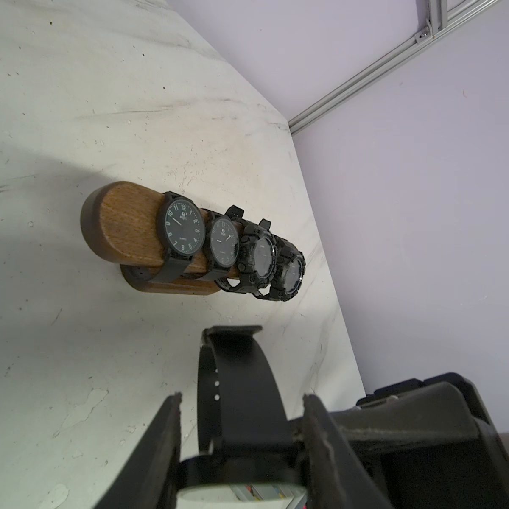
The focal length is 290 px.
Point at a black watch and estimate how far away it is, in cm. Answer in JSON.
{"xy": [257, 244], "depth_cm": 26.8}
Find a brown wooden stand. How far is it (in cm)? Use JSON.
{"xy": [119, 211], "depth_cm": 17.6}
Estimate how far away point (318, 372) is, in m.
0.502
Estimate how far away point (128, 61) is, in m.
0.356
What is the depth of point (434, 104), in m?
0.671
